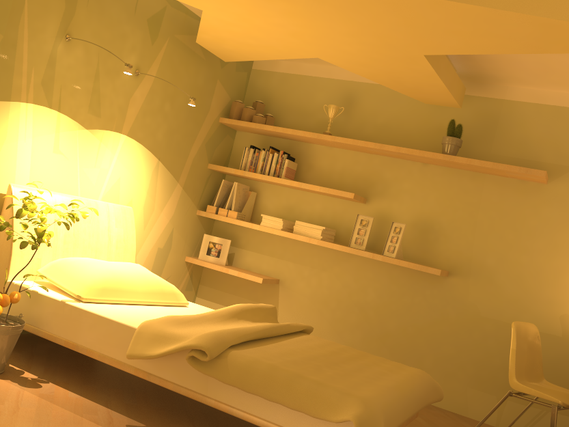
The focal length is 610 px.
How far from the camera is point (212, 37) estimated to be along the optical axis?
4.17 m

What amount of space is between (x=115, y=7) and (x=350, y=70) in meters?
1.57

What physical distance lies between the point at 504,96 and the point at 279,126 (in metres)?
1.84

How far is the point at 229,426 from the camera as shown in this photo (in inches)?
117

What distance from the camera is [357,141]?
455cm

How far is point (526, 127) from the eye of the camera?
4.32 m

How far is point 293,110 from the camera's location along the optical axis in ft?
16.9

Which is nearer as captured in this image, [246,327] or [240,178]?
[246,327]

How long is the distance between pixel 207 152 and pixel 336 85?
3.96 feet

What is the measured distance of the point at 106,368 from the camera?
345 centimetres

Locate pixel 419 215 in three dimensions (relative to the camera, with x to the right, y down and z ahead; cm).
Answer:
(102, 2, 458)

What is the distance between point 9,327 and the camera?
2907mm

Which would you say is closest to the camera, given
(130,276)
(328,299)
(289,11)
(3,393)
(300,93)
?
(3,393)

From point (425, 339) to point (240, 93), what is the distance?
259 centimetres

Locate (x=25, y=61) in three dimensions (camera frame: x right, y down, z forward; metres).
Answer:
(-1.42, -0.84, 3.38)

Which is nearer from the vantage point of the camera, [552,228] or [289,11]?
[289,11]

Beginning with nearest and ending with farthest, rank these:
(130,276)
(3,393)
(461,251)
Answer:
1. (3,393)
2. (130,276)
3. (461,251)

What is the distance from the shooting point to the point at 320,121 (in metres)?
5.04

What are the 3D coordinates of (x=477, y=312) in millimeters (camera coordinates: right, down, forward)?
(1391, 713, 4311)

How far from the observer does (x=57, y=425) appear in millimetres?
2519

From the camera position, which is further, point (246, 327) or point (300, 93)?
point (300, 93)

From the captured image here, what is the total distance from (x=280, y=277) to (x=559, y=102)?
2.51m

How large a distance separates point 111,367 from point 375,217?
2.27 m
